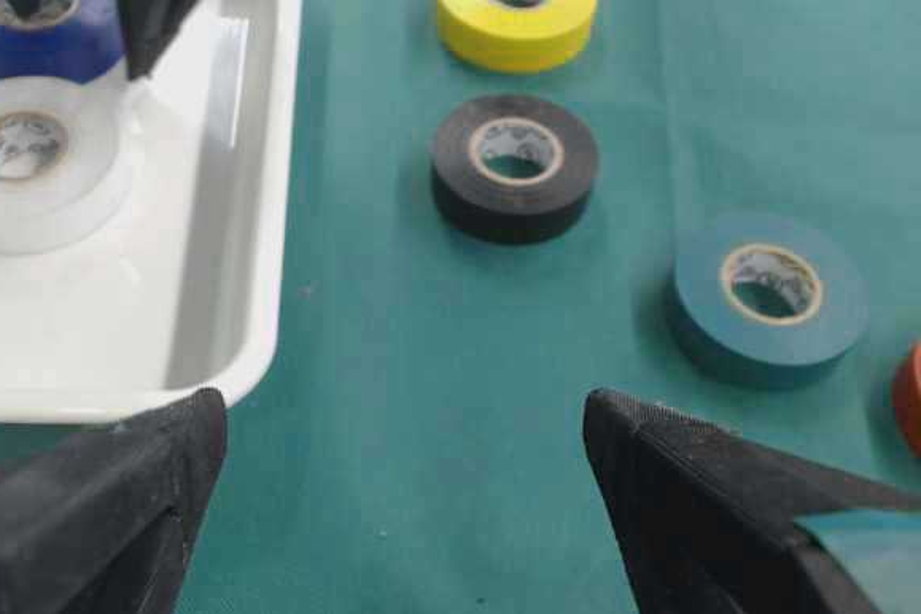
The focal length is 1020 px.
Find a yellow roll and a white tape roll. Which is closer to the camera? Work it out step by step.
Yellow roll: pixel (505, 35), depth ≈ 44.5 cm
White tape roll: pixel (24, 170), depth ≈ 40.1 cm
Compare the depths: 40.1 < 44.5
Answer: white tape roll
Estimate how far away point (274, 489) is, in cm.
34.0
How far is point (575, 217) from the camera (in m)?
0.405
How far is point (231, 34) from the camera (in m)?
0.470
